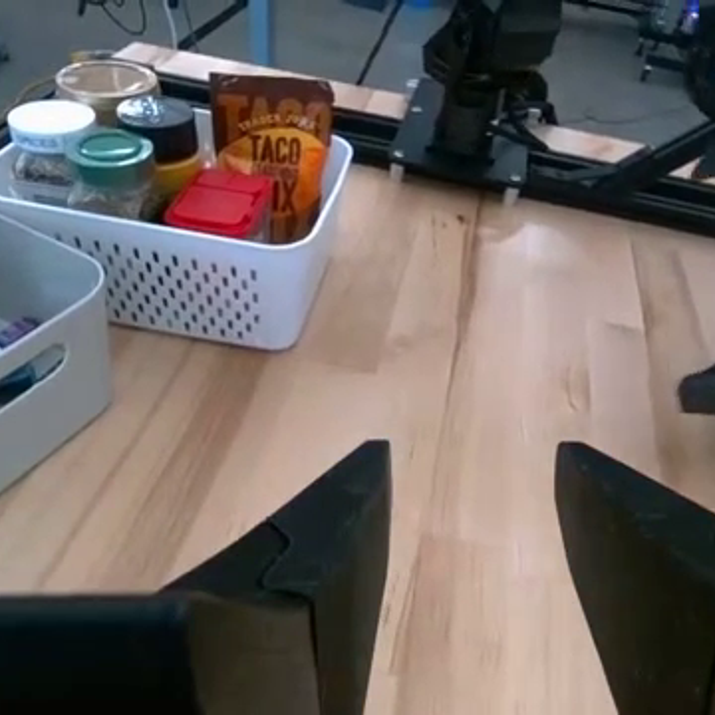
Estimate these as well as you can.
Q1. A crop window starts centred on the image; to move it farther from the white perforated basket @ (203, 286), should it slide right or left?
A1. right

Q2. Cropping away the half of the image without the part of the white perforated basket @ (203, 286), which half would be kept, left or right?
A2. left

